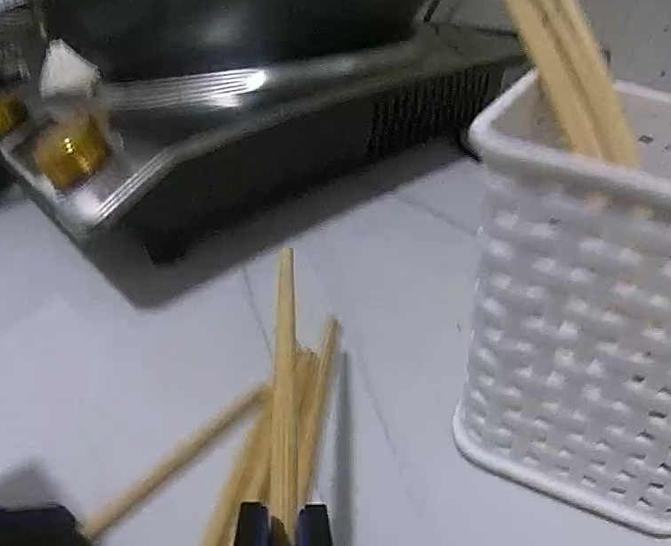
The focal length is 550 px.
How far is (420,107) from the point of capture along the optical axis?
1.251ft

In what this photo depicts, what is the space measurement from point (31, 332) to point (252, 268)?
0.132 m

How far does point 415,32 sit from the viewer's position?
15.22 inches

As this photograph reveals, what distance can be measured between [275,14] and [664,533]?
319mm

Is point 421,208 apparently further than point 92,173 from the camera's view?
Yes

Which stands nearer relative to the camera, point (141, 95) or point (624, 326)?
point (624, 326)

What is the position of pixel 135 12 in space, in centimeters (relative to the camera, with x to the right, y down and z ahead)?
(-11.3, -16.3, 28.9)

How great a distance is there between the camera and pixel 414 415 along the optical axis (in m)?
0.206

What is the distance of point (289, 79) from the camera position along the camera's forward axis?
0.320 metres

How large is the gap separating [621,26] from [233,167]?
405 millimetres

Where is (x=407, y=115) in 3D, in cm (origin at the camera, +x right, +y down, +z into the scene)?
(5.2, -11.3, 37.8)

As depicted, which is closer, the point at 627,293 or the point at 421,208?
the point at 627,293

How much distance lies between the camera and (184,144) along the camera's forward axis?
0.253 m

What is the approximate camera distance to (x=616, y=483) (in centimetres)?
15.0

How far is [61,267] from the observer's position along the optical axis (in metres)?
0.332

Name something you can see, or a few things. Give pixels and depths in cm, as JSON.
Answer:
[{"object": "white basket", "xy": [643, 320], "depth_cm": 12.2}]

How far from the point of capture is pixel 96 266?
32.6 cm

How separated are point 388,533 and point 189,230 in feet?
0.686
